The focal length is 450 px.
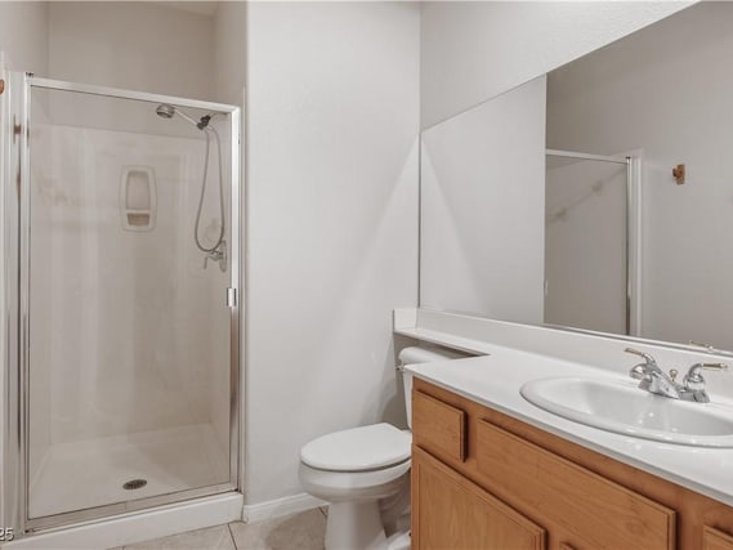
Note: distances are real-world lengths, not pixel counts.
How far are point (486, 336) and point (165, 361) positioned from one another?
158 centimetres

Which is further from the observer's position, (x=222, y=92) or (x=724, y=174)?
(x=222, y=92)

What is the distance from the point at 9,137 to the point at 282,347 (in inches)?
53.8

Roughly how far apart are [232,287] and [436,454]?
1181 mm

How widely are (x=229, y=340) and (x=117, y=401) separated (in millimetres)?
768

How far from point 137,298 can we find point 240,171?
0.84 meters

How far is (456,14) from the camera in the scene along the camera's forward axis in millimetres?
2136

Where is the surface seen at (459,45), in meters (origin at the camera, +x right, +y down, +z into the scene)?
(0.44, -1.09, 2.13)

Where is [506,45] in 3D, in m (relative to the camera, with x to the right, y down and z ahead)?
(0.58, -0.95, 1.87)

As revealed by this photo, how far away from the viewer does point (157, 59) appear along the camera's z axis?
2800 millimetres

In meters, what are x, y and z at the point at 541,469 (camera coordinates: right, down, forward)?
(0.39, 0.44, 1.01)

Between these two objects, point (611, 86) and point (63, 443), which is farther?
point (63, 443)

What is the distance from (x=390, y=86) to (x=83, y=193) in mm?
1596

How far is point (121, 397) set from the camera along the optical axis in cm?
228

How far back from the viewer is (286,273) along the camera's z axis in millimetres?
2071

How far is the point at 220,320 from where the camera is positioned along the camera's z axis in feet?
6.92

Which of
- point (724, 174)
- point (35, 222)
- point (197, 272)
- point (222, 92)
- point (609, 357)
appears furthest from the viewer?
point (222, 92)

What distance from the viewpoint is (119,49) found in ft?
8.86

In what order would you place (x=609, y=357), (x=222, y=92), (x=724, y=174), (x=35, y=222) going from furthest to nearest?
(x=222, y=92)
(x=35, y=222)
(x=609, y=357)
(x=724, y=174)

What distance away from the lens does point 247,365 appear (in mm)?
2006

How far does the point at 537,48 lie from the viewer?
1736 millimetres

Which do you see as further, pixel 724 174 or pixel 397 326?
pixel 397 326

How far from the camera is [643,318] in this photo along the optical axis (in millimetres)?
1406
